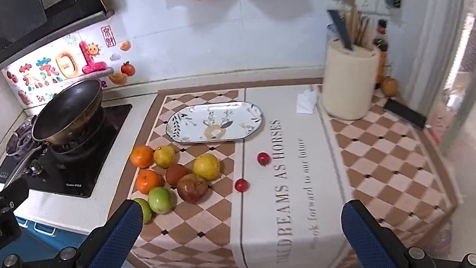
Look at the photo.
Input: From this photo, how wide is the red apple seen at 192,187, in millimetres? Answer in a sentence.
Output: The real-world width of the red apple seen at 192,187 is close to 63 millimetres.
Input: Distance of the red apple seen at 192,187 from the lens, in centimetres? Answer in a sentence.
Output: In this image, the depth of the red apple seen at 192,187 is roughly 49.6 centimetres.
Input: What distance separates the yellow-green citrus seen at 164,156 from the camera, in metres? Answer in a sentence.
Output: The range from the camera to the yellow-green citrus seen at 164,156 is 0.583 metres.
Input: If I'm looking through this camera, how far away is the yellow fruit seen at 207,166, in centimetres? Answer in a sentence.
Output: The yellow fruit seen at 207,166 sits 53.9 centimetres from the camera.
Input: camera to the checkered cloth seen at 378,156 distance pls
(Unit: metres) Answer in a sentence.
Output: The checkered cloth seen at 378,156 is at a depth of 0.553 metres.
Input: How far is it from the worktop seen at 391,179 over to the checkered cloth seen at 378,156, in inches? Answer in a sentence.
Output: In the real scene, the worktop seen at 391,179 and the checkered cloth seen at 378,156 are separated by 3.0 inches, point to point.
